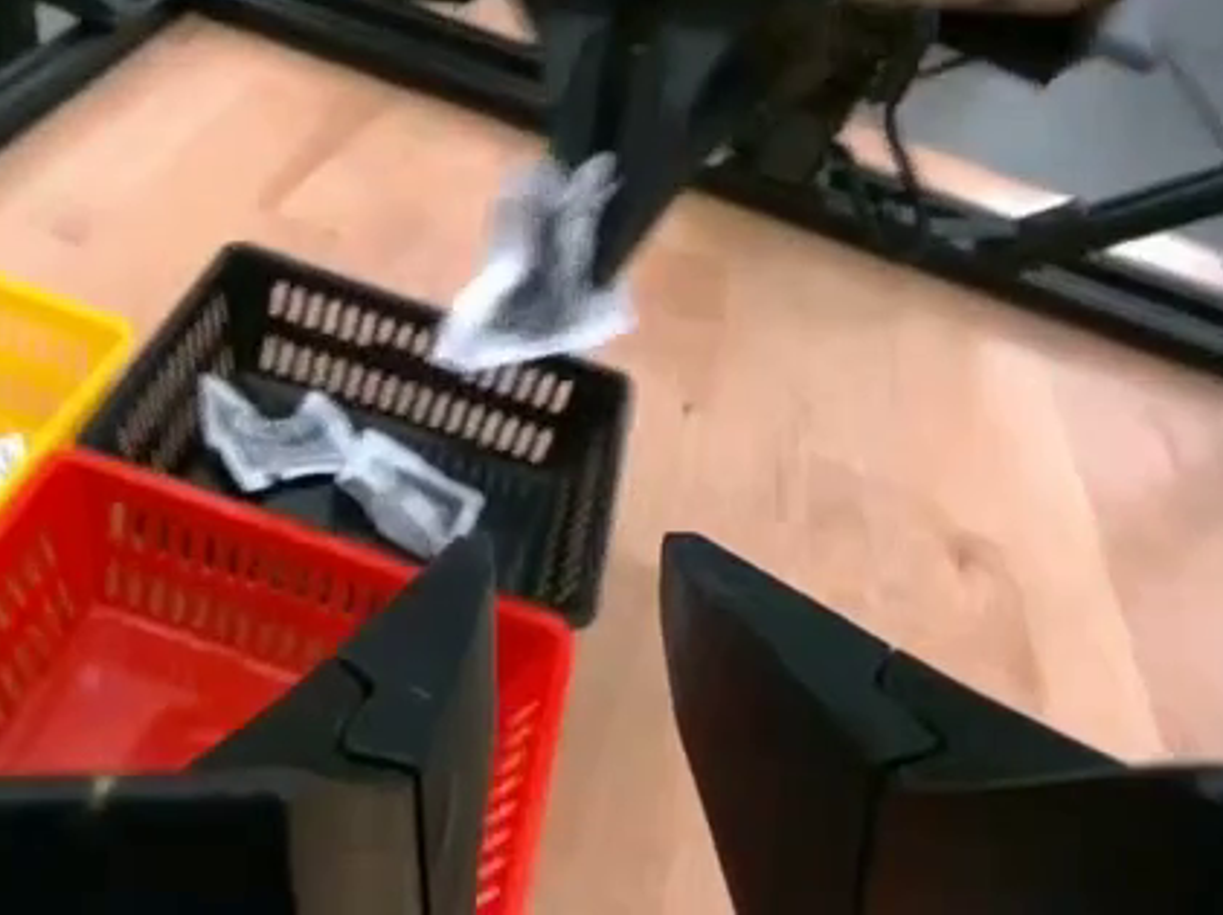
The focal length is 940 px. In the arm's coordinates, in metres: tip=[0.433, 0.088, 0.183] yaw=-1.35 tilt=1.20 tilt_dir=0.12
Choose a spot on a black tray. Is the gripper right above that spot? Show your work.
Black tray: pixel (286, 329)
Going straight down, the gripper lands: below the picture
Error right in the picture ≈ -0.050 m
Error up in the picture ≈ 0.210 m
Picture right, in the arm's axes = (cos(yaw), sin(yaw)) = (cos(-1.35), sin(-1.35)) = (0.219, -0.976)
Picture up, in the arm's axes = (-sin(yaw), cos(yaw)) = (0.976, 0.219)
Move = error right · picture right + error up · picture up = -0.050 · (0.219, -0.976) + 0.210 · (0.976, 0.219) = (0.194, 0.095) m
Target = tip + move = (0.433, 0.088) + (0.194, 0.095) = (0.627, 0.183) m
Length of the move = √(0.194² + 0.095²) = 0.216 m
Lined up (within 0.02 m)? 0.216 ≥ 0.02, so no
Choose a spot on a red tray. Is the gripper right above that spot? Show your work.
Red tray: pixel (143, 596)
Going straight down, the gripper lands: below the picture
Error right in the picture ≈ -0.073 m
Error up in the picture ≈ 0.100 m
Picture right, in the arm's axes = (cos(yaw), sin(yaw)) = (cos(-1.35), sin(-1.35)) = (0.219, -0.976)
Picture up, in the arm's axes = (-sin(yaw), cos(yaw)) = (0.976, 0.219)
Move = error right · picture right + error up · picture up = -0.073 · (0.219, -0.976) + 0.100 · (0.976, 0.219) = (0.082, 0.093) m
Target = tip + move = (0.433, 0.088) + (0.082, 0.093) = (0.515, 0.181) m
Length of the move = √(0.082² + 0.093²) = 0.124 m
Lined up (within 0.02 m)? 0.124 ≥ 0.02, so no
